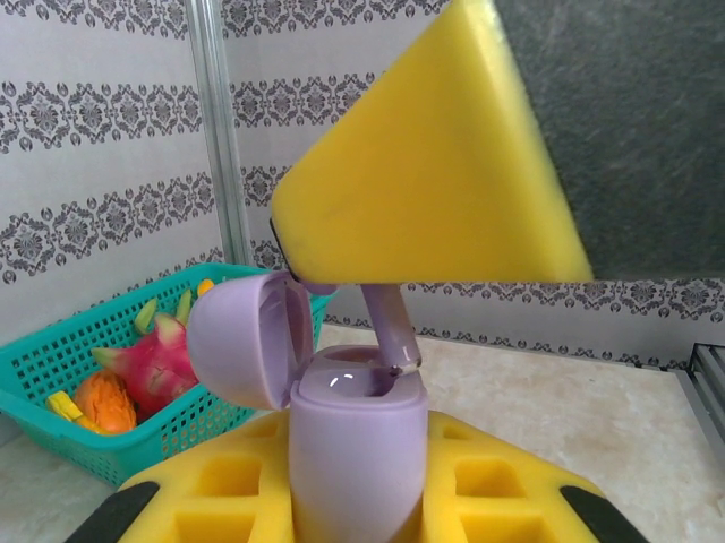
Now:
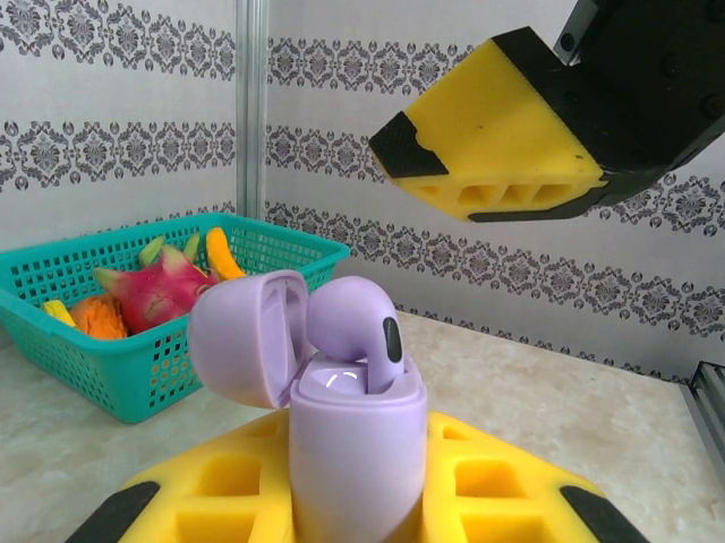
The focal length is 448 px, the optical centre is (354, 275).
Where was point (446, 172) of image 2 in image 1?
moved
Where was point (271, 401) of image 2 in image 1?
on the gripper
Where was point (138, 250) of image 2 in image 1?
[133, 316]
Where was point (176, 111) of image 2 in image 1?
[149, 173]
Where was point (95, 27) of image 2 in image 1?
[58, 112]
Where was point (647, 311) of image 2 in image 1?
[636, 302]
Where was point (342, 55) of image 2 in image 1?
[304, 92]
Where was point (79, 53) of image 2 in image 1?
[47, 140]
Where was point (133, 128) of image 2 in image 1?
[109, 199]
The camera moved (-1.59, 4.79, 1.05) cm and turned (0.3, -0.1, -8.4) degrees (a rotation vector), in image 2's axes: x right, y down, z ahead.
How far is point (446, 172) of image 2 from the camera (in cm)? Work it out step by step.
Match in image 1: it moved, so can't triangulate
Estimated depth ≈ 11.6 cm
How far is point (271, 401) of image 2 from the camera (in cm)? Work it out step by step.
Match in image 1: it moves with the camera, so can't triangulate
Estimated depth ≈ 6.9 cm
